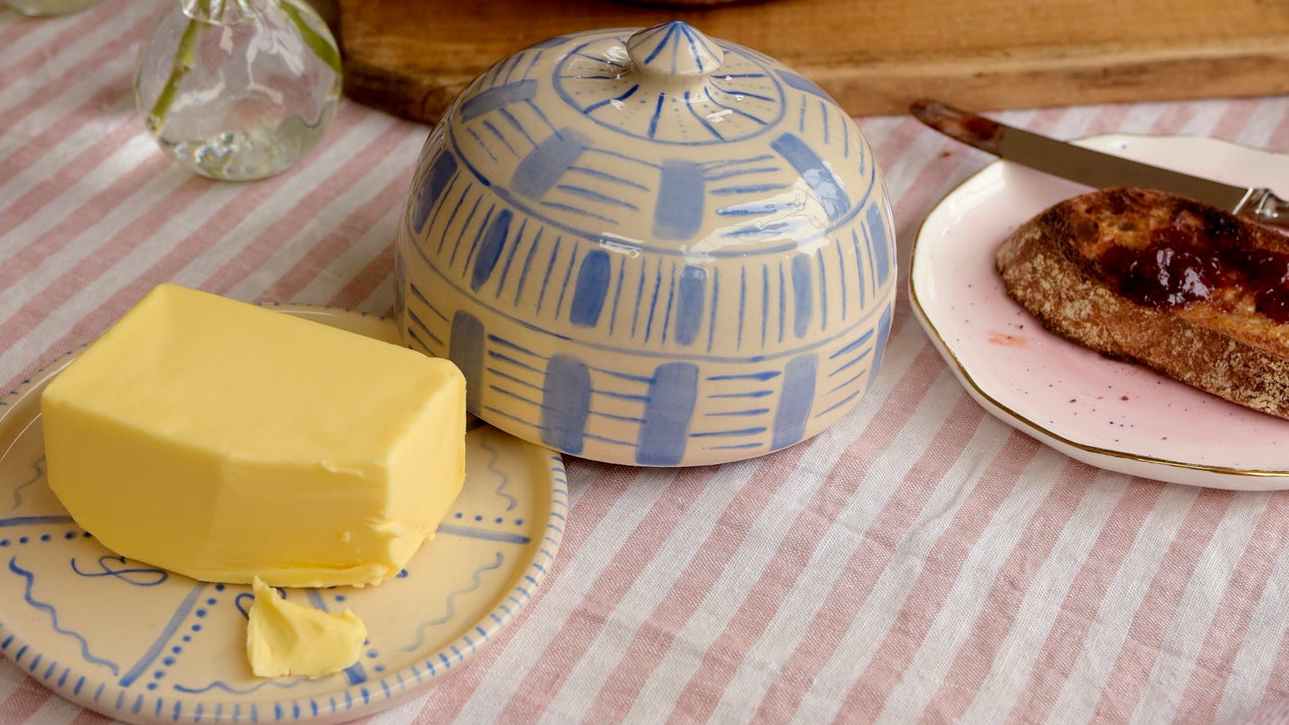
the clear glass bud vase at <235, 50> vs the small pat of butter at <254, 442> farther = clear glass bud vase
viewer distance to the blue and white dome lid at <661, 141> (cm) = 73
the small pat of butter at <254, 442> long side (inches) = 4
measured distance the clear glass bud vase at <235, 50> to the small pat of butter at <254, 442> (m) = 0.21
